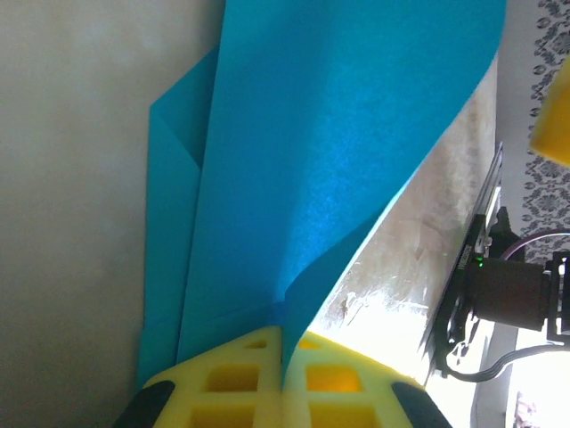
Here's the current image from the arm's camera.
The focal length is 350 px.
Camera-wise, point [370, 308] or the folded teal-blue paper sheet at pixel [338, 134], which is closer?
folded teal-blue paper sheet at pixel [338, 134]
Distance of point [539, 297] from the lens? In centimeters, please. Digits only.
29.8
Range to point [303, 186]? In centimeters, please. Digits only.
7.6
